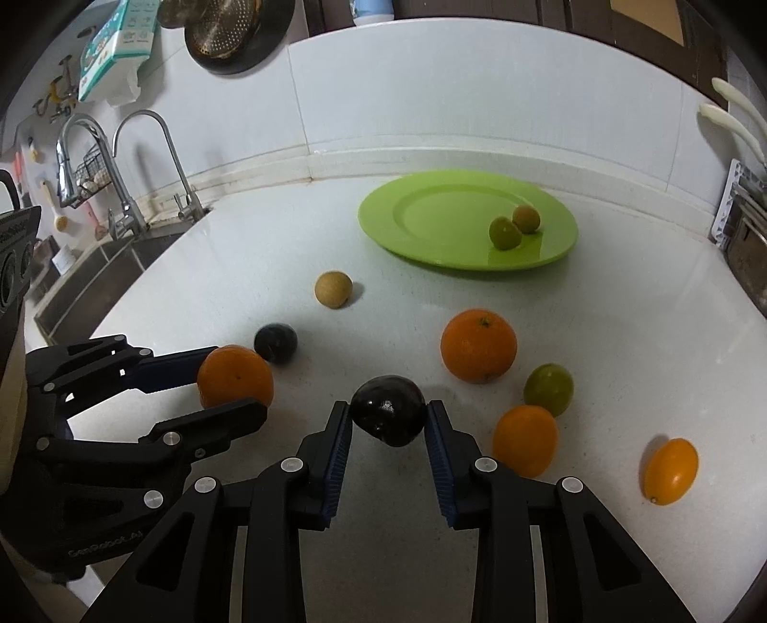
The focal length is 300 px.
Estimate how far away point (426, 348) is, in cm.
17.6
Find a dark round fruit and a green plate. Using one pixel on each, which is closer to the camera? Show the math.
Dark round fruit: pixel (387, 407), depth ≈ 10.4 cm
Green plate: pixel (432, 217), depth ≈ 27.8 cm
Depths: 10.4 < 27.8
Answer: dark round fruit
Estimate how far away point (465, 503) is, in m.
0.06
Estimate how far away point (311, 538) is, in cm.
10.7
